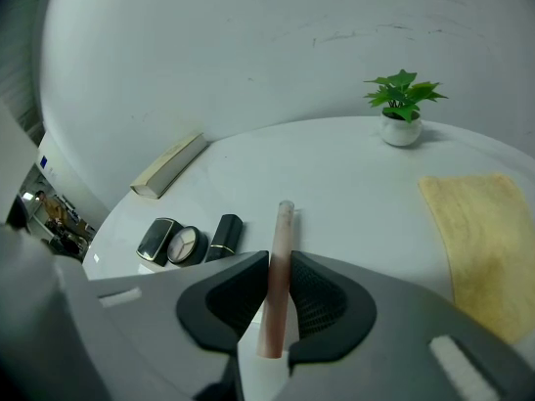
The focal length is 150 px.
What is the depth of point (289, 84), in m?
0.29
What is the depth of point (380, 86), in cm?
15.9
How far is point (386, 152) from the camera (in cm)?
17.9
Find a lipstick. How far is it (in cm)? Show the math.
Location: (226, 235)
Edge pixels: (214, 235), (238, 245)
Span in the image = sqrt((238 - 214)^2 + (245 - 235)^2) = 26 px
Physical span: about 2.5 cm
Distance = focal length * physical span / span in the image = 150 * 2.5 / 26 = 14.4 cm
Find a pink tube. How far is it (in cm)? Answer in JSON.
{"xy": [281, 250], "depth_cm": 11.6}
